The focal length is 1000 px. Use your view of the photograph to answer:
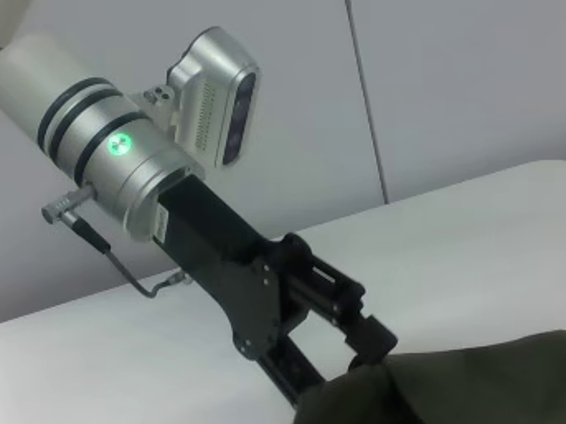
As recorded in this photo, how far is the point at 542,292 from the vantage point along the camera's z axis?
0.694 metres

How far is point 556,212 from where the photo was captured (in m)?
0.824

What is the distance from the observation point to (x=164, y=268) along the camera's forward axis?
92.6 centimetres

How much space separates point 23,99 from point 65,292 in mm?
391

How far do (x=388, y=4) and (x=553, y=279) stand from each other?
311mm

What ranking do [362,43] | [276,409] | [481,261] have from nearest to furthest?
[276,409]
[481,261]
[362,43]

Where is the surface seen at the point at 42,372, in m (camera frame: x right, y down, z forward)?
(-0.185, 0.123, 0.761)

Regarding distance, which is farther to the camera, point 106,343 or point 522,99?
point 522,99

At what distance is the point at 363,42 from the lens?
901 mm

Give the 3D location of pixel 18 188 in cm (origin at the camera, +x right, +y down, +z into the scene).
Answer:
(-23.7, -2.1, 88.5)

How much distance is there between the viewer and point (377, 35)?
902 mm

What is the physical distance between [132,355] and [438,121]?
14.79 inches

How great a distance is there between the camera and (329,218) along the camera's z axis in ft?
3.116

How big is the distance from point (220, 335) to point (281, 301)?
0.225m

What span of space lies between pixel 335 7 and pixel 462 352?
1.295 ft

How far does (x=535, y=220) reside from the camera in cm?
81.6

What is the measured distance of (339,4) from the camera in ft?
2.900

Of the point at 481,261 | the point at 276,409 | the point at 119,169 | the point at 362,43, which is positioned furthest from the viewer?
the point at 362,43

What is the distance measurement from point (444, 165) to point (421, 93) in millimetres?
76

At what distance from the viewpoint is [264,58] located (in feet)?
2.912

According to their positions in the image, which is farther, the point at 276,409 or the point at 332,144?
the point at 332,144

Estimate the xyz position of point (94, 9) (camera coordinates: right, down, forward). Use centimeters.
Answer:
(-16.0, -17.3, 84.0)
